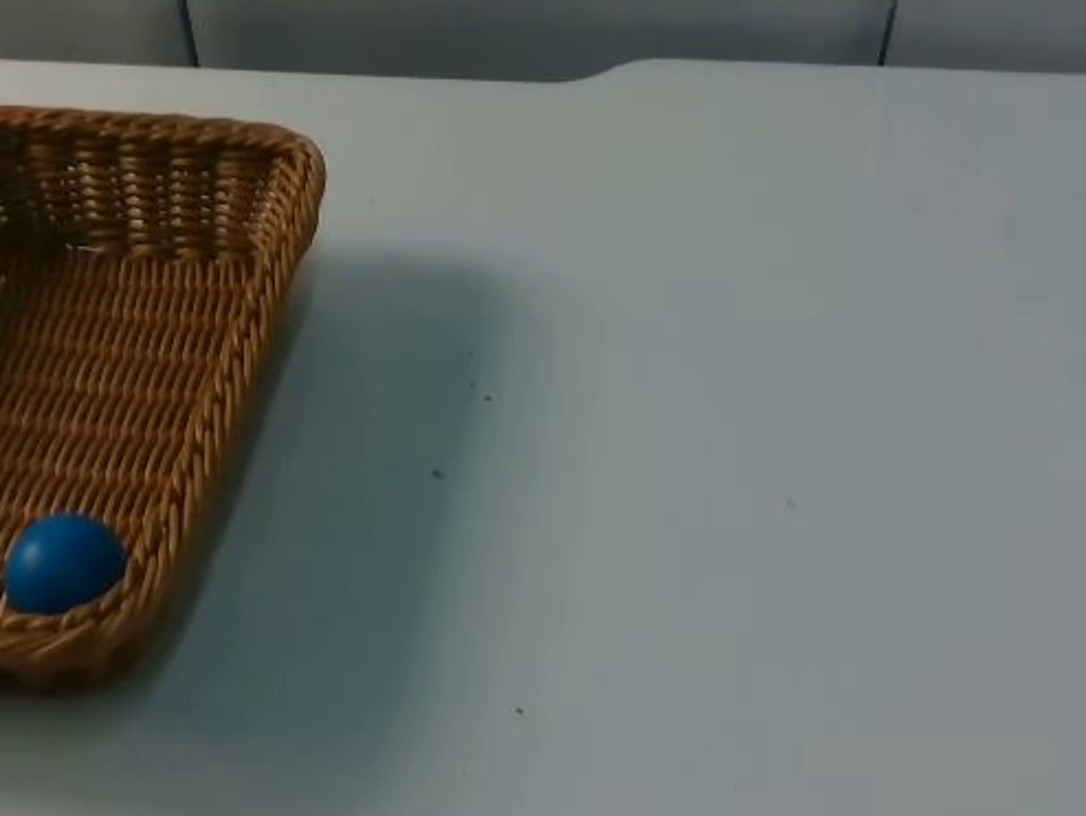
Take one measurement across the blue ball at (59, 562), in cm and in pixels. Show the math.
Physical size ≈ 4.0 cm
Endpoints: (6, 584), (116, 539)
Size in the image = √((116 - 6)² + (584 - 539)²) = 119 px
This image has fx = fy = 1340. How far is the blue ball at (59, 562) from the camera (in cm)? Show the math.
Depth = focal length · physical size / size in the image = 1340 · 4.0 / 119 = 45.0 cm
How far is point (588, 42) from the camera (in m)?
0.767
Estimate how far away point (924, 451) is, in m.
0.522
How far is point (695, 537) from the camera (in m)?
0.502
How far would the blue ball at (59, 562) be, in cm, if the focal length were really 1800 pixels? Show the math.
Depth = focal length · physical size / size in the image = 1800 · 4.0 / 119 = 60.5 cm
